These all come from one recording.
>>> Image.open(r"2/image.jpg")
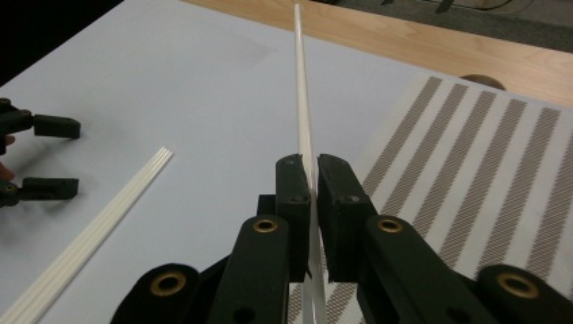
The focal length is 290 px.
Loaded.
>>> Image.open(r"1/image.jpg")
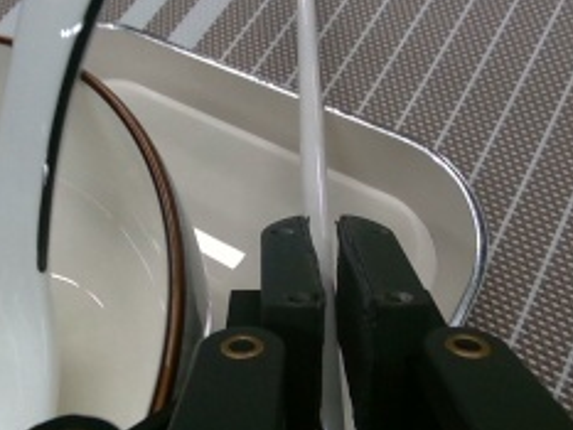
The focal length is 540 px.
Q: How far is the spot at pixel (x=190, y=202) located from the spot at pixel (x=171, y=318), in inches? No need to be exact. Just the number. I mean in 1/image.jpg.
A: 3
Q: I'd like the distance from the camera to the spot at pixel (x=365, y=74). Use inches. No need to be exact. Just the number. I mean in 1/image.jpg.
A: 7
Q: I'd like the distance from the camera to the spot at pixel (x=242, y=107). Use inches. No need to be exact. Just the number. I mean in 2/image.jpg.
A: 12
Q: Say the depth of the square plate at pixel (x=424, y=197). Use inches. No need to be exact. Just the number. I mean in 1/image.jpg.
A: 5
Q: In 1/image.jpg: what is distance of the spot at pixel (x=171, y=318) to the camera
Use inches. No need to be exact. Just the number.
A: 3
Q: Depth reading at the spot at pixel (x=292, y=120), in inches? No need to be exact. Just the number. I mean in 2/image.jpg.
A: 11
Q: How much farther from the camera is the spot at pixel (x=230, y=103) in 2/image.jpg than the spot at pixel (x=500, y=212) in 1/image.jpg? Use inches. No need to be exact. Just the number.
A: 7
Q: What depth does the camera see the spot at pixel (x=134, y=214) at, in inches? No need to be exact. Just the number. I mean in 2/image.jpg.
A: 10
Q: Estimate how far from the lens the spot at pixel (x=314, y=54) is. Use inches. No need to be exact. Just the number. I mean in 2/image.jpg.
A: 13
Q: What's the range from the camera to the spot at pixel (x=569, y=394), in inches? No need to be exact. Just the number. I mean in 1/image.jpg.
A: 5
